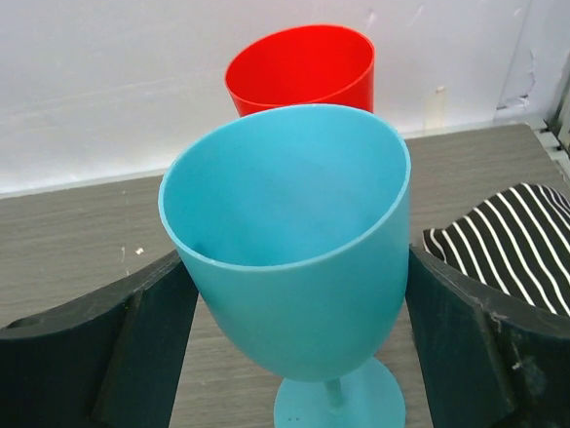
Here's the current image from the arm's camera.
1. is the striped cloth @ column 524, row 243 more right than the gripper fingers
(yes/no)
yes
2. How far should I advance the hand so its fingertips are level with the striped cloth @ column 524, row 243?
6.3 centimeters more.
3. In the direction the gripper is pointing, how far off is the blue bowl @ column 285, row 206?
It's 1.6 centimeters.
